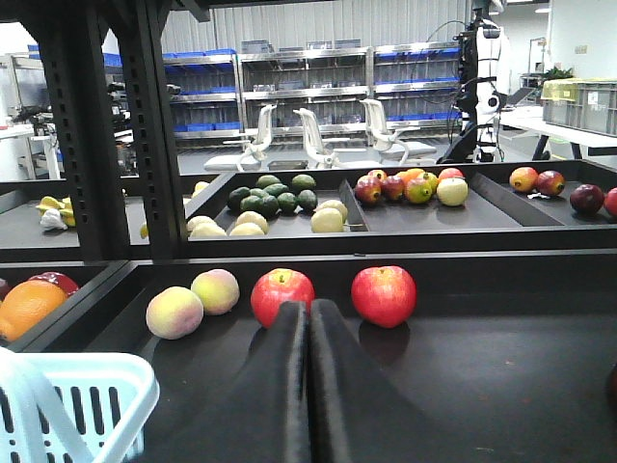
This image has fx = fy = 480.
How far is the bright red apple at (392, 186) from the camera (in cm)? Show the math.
Real size ≈ 7.3 cm
Edges: (392, 176), (392, 200)
Size in the image = 200 - 176 = 24 px
Distance from the camera = focal length * real size / size in the image = 480 * 7.3 / 24 = 146.0 cm
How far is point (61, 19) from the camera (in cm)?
79.8
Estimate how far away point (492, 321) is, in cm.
72.8
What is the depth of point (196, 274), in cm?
85.1
